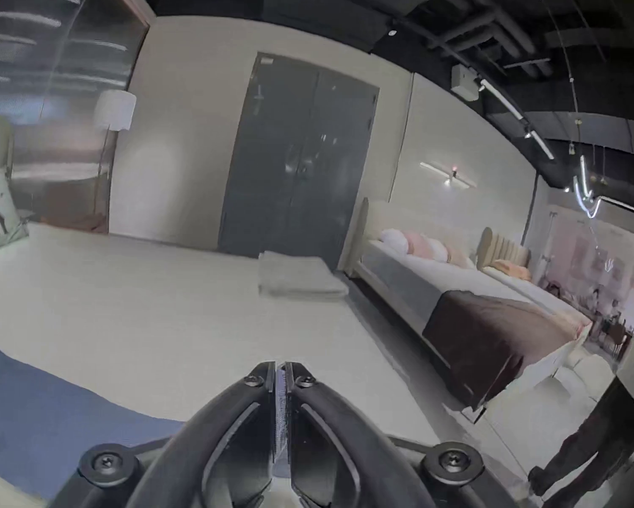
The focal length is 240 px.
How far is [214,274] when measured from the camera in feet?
2.55

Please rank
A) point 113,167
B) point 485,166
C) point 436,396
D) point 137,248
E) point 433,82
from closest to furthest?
1. point 137,248
2. point 436,396
3. point 113,167
4. point 433,82
5. point 485,166

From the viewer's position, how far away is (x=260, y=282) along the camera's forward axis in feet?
2.44

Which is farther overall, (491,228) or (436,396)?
(491,228)

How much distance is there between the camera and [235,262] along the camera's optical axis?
941 millimetres

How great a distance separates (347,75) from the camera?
7.486ft

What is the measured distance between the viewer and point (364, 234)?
263.5cm

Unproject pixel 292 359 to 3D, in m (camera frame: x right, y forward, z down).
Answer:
(-0.049, 0.483, 0.227)

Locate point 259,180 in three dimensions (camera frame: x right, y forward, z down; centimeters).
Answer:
(-59.5, 241.0, -77.8)

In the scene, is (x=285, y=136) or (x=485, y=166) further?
(x=485, y=166)

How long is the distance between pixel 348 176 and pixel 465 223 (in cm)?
207.3

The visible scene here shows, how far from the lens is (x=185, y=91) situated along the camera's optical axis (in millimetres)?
1889

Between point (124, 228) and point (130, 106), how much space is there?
1403 millimetres

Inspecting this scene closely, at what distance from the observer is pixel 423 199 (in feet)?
9.69

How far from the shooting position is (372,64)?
2299 millimetres

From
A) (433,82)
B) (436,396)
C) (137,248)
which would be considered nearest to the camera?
(137,248)

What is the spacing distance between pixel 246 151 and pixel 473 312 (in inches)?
94.54

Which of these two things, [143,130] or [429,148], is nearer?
[143,130]

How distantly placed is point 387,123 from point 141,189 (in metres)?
2.90

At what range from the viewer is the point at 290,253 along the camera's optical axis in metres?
2.75

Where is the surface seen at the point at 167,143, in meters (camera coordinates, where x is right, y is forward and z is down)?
(-1.513, 2.007, -1.178)

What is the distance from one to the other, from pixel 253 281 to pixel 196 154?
2.01 meters

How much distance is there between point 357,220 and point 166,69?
2.83 metres
